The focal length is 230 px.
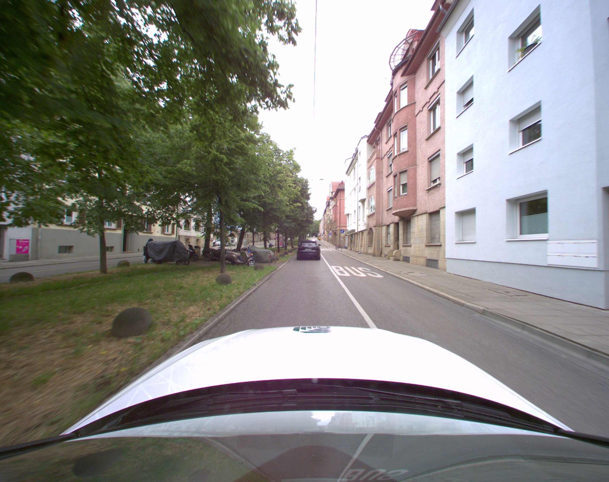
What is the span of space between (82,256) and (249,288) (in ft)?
65.2

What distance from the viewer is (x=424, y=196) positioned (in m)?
14.6

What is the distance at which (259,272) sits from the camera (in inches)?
382

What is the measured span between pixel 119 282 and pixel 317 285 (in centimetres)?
599

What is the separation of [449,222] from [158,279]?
12.5 meters

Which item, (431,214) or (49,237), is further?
(49,237)

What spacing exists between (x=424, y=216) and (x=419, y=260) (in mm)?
2816

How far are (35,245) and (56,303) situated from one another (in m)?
17.3

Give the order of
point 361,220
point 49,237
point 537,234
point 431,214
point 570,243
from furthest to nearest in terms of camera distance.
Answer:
point 361,220
point 49,237
point 431,214
point 537,234
point 570,243

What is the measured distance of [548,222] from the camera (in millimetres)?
6437

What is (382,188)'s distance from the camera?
23310 millimetres

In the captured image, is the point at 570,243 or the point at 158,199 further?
the point at 158,199

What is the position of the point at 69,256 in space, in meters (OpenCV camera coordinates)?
(-18.24, 1.27, 17.39)

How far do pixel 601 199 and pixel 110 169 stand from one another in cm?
1075

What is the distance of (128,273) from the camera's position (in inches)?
341

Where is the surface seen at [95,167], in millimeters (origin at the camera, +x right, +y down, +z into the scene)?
(-3944, -1307, 4203)

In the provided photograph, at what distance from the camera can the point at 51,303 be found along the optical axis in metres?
4.46

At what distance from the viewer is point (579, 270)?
5769 millimetres

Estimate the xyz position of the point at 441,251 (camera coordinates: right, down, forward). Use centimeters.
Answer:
(729, 61, 1254)

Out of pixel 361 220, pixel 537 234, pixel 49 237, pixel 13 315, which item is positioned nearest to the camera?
pixel 13 315

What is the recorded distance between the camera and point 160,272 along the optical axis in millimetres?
8526

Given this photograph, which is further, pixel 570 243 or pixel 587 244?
pixel 570 243

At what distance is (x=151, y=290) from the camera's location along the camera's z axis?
5569mm
